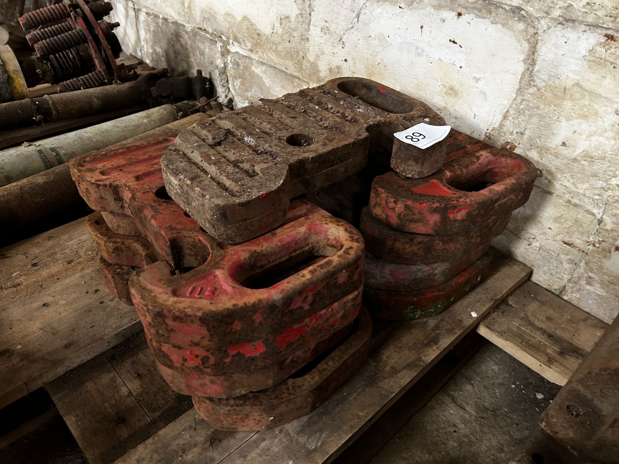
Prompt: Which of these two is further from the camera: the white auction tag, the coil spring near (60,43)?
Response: coil spring

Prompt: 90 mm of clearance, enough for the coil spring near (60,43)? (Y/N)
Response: Y

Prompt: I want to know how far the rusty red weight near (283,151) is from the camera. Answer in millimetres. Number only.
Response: 782

